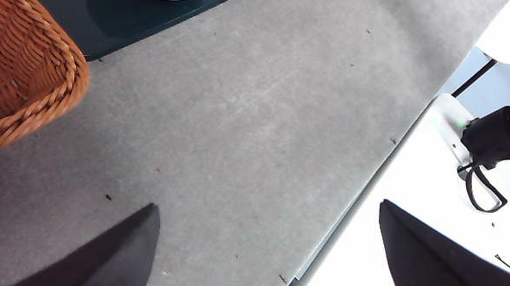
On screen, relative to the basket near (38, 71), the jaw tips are lower.
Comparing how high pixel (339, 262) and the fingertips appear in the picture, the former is lower.
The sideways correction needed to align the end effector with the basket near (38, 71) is 16.7 cm left.
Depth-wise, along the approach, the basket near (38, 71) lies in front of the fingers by 17.0 cm.
